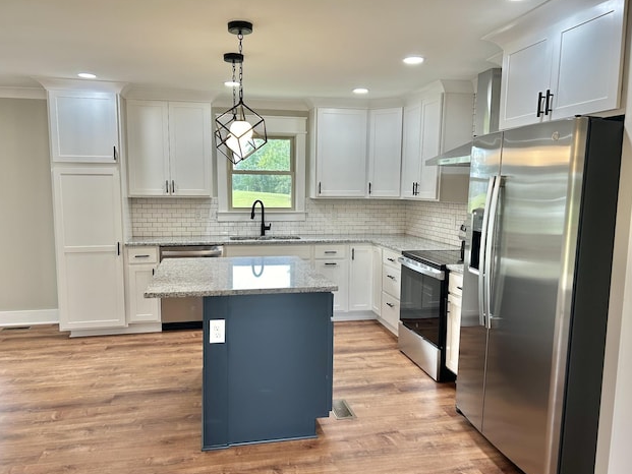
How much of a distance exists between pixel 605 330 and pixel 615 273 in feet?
0.90

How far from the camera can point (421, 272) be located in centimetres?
368

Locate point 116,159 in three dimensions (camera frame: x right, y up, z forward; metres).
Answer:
(-1.93, 0.75, 4.33)

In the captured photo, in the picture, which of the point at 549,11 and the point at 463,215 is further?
the point at 463,215

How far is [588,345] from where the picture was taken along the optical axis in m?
2.07

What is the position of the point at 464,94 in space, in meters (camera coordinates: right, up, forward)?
(1.37, 1.32, 4.12)

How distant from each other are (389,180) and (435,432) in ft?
9.55

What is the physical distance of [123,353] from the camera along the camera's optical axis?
4.05 meters

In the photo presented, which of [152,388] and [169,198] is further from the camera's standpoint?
[169,198]

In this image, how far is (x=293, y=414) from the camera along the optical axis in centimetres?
270

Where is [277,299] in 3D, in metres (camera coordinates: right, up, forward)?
(-0.23, -0.36, 2.61)

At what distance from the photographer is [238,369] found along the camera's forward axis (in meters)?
2.60

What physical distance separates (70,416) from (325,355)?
5.68 feet

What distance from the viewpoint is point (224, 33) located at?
9.19 feet

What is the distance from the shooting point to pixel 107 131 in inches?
169

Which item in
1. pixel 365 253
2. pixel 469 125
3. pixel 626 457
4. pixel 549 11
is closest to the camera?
pixel 626 457

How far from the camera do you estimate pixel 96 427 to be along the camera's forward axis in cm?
280

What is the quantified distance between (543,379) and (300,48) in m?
2.54

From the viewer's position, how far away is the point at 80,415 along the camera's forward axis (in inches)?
116

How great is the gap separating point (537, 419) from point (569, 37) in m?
1.93

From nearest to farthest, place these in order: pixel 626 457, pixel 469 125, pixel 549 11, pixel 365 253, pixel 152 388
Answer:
pixel 626 457 → pixel 549 11 → pixel 152 388 → pixel 469 125 → pixel 365 253

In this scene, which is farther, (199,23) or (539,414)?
(199,23)

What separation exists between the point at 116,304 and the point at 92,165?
1385mm
